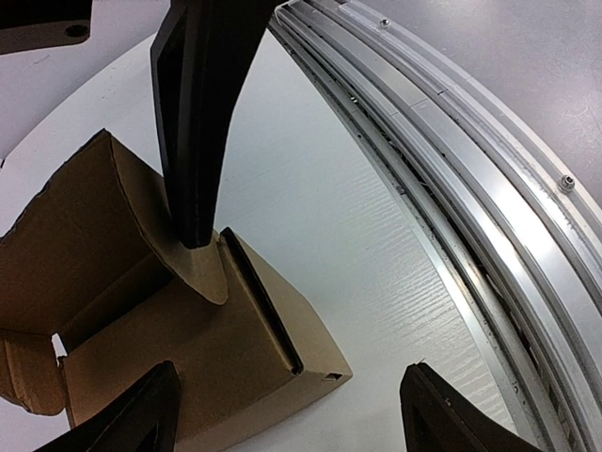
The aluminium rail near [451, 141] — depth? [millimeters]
approximately 207 millimeters
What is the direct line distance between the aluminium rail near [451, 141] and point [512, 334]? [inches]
approximately 5.4 inches
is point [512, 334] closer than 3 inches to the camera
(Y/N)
N
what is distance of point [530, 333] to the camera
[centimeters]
approximately 14.6 centimeters
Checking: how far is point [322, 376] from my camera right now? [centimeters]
approximately 11.1 centimeters
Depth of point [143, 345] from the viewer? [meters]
approximately 0.107 meters
